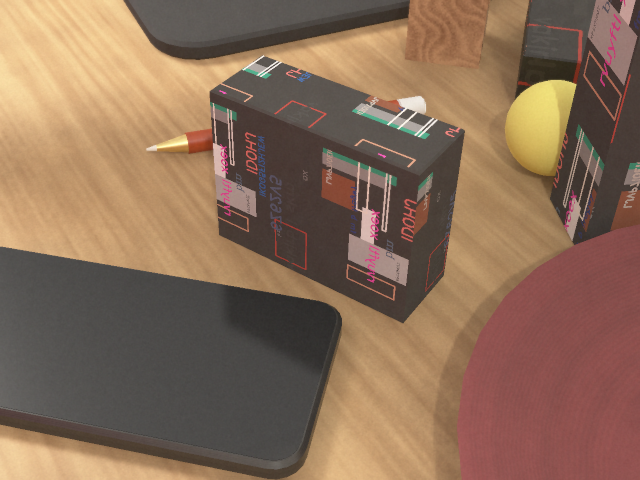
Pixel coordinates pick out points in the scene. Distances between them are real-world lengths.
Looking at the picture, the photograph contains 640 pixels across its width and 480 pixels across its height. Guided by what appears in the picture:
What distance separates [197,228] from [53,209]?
0.060 metres

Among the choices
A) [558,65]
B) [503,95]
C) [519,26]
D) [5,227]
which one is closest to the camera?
[5,227]

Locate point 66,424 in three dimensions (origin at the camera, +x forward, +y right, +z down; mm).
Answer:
(280, -77, 56)

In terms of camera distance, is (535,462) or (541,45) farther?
(541,45)

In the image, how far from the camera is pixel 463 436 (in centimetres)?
25.8

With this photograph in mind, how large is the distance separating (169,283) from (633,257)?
164 mm

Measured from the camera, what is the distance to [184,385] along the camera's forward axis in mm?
291

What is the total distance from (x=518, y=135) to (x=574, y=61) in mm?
60

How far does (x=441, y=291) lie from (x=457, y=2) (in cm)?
16.8

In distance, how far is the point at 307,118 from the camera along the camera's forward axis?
0.303 m

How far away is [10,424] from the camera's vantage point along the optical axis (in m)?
0.285

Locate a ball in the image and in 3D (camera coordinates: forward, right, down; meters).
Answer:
(539, 125), at (0.367, 0.088, -0.046)

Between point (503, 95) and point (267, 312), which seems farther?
point (503, 95)

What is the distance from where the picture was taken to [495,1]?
51.5cm

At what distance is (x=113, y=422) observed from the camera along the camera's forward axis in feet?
0.917

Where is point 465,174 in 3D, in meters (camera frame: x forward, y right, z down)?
(0.392, 0.062, -0.028)

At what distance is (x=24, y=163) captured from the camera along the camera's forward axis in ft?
1.286

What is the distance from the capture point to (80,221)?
1.194 feet
